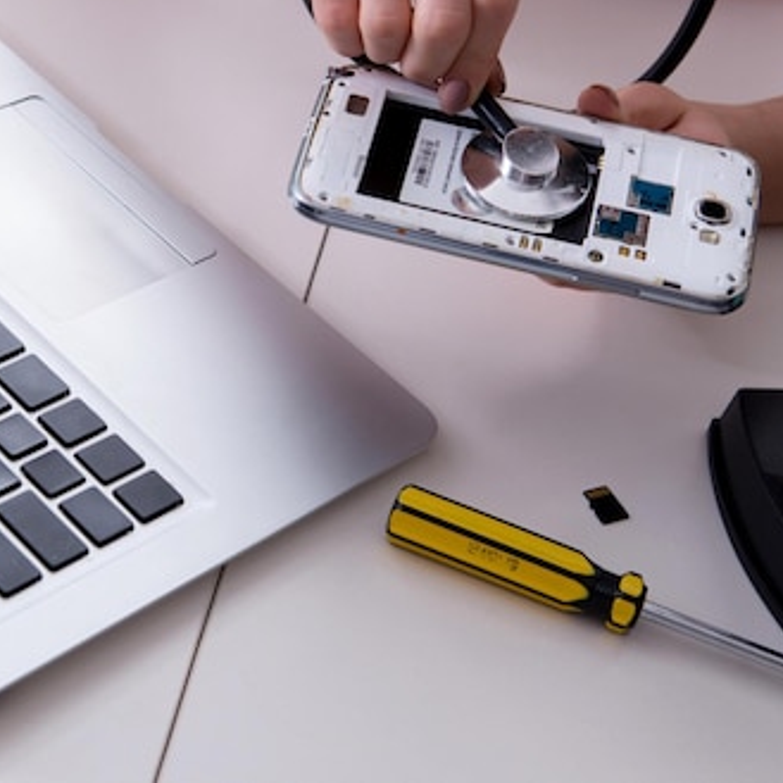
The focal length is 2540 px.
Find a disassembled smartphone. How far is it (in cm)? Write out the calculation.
Pixel: (534, 189)
Edges: (305, 141), (753, 241)
Apparent size = sqrt((753 - 305)**2 + (241 - 141)**2) = 459 px
Actual size ~ 13.8 cm
Depth = focal length * actual size / apparent size = 2540 * 13.8 / 459 = 76.4 cm
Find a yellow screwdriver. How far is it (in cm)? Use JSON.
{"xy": [579, 581], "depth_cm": 72.7}
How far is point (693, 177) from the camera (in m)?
0.777
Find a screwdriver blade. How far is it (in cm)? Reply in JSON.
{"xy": [781, 662], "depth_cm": 72.6}
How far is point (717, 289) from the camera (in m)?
0.747
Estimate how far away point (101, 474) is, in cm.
72.7
